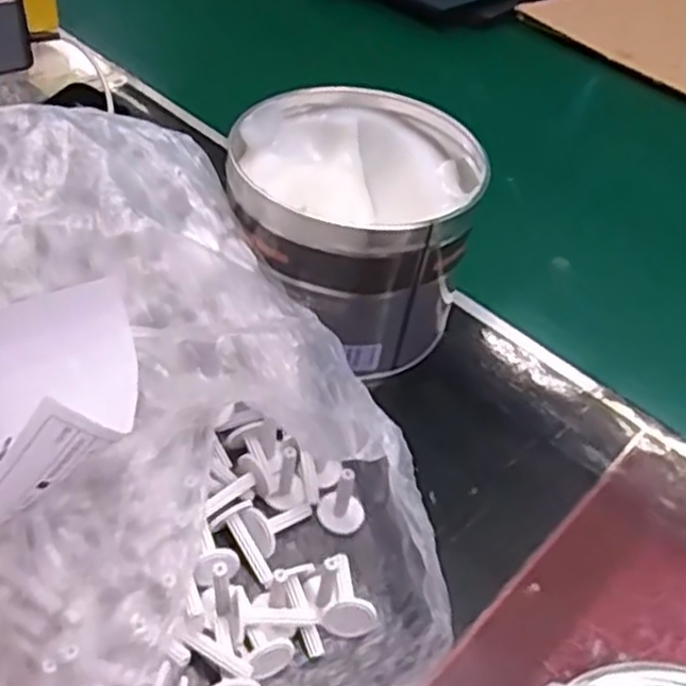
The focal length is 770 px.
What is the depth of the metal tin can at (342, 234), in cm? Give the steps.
Endpoints: (364, 88), (366, 382)
Actual size ~ 15.8 cm
Apparent size = sqrt((366 - 364)**2 + (382 - 88)**2) = 294 px
Distance from the camera = focal length * actual size / apparent size = 770 * 15.8 / 294 = 41.4 cm
